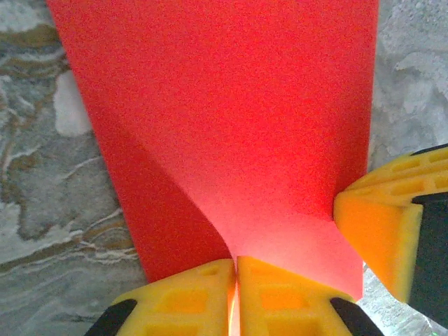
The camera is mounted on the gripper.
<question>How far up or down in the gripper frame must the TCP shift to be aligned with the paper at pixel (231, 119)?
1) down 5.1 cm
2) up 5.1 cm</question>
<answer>2</answer>
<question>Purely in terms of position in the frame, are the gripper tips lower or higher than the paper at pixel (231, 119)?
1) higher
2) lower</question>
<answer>2</answer>
